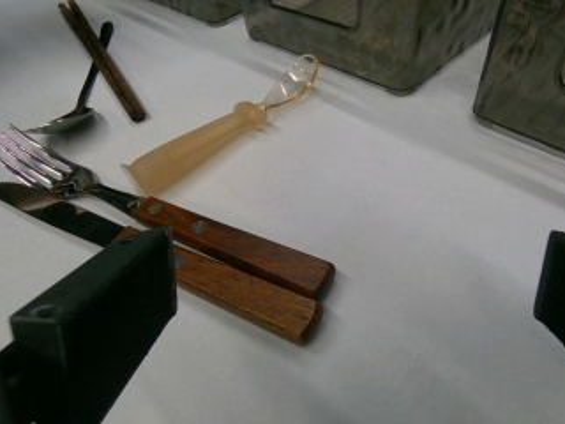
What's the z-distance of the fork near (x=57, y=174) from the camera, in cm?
Looks like 21.6 cm.

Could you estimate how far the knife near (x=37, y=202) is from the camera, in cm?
20.3 cm.

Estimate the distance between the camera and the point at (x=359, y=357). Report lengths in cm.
About 12.9 cm.

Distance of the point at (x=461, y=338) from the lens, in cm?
About 12.6 cm from the camera.

